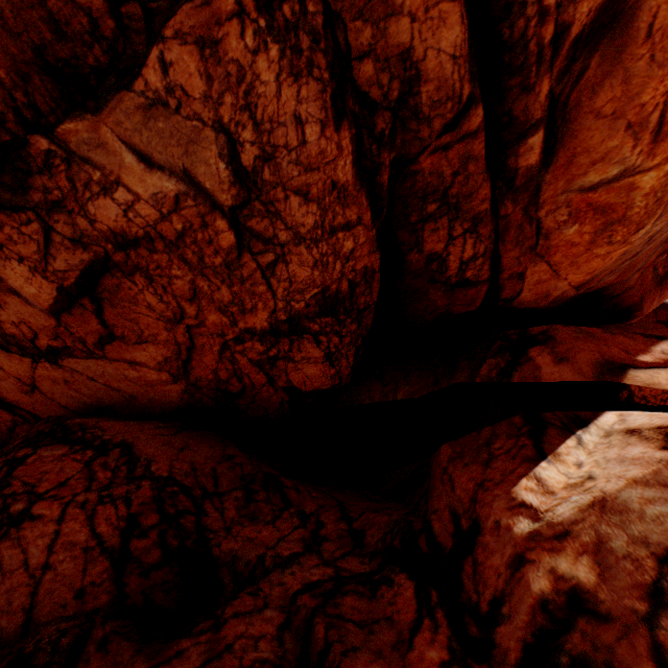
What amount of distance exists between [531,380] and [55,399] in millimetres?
11595

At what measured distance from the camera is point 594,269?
6.55m

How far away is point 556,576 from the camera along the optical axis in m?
3.17

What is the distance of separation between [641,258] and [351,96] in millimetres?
6737

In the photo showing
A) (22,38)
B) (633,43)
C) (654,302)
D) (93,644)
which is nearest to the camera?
(93,644)

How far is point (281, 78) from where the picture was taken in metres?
5.14

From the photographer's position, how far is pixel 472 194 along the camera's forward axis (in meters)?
5.89

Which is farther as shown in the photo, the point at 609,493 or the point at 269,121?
the point at 269,121

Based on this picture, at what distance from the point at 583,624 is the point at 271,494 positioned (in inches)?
184

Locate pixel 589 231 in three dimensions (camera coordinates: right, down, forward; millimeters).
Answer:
(4757, -1917, 6227)

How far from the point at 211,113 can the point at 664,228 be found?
27.8 feet

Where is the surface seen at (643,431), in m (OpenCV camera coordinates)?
(3.77, 1.19, 4.07)

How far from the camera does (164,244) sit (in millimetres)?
6129

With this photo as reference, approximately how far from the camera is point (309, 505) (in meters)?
5.98

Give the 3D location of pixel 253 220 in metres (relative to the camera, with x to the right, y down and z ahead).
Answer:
(-1.44, -2.01, 5.94)

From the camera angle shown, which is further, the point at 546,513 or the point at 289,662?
the point at 289,662

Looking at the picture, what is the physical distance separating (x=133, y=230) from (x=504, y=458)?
23.0 ft

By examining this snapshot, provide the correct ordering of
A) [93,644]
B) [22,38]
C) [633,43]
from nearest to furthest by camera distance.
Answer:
[93,644] → [633,43] → [22,38]

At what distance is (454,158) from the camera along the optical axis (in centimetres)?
552

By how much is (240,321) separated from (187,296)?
1.13 meters

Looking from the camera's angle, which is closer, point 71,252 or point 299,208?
point 299,208

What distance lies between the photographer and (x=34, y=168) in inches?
224

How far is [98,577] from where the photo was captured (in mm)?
4719
